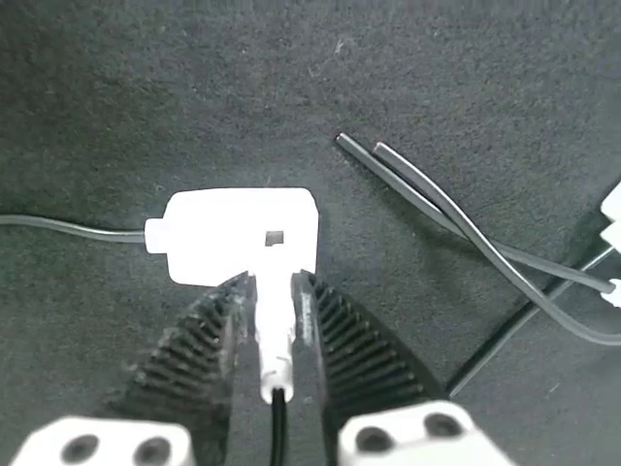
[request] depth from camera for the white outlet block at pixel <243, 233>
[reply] 5.7 inches.
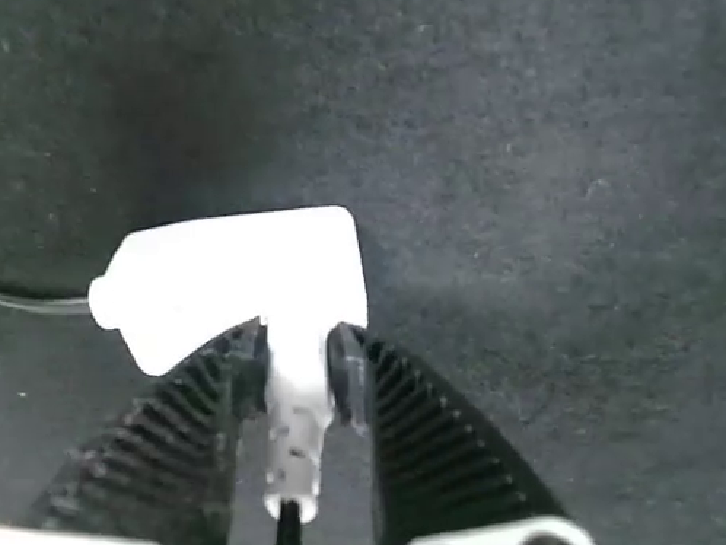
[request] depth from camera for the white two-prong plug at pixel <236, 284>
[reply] 4.9 inches.
